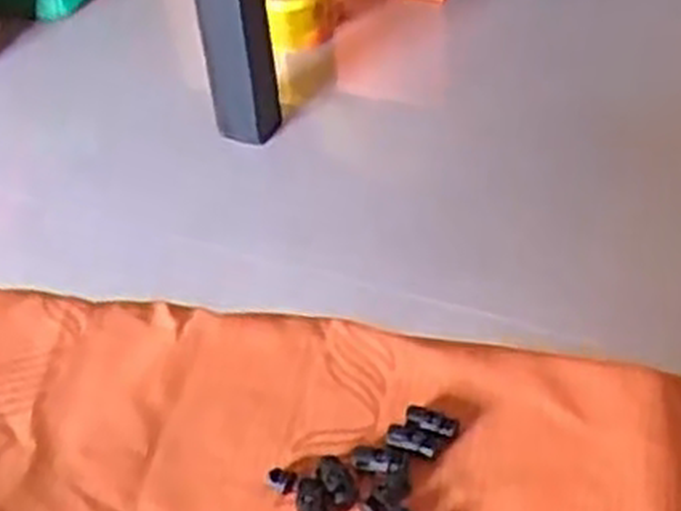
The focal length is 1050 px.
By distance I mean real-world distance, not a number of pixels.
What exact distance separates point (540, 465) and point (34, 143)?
1.54 metres

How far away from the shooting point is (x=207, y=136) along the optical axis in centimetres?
209.4

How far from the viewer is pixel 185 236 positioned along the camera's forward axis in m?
2.16

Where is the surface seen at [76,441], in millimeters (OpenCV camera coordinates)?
(-135, 96, 545)

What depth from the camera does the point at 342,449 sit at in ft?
1.73

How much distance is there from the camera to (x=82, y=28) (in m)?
1.90

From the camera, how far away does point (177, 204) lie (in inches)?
83.31

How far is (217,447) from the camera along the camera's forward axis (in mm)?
539

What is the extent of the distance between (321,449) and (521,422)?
10.2cm

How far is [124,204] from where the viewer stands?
2.03 metres

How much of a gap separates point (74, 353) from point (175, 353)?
5.9cm

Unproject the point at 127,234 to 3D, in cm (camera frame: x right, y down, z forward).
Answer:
(-41.0, -3.8, 206.3)

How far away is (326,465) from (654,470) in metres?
0.16

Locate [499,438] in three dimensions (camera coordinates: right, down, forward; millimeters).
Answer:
(80, 92, 520)

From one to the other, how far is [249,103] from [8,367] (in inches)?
40.88

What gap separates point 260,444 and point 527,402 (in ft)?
0.46

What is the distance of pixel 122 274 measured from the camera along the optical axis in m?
2.10

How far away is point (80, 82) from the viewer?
6.250 ft
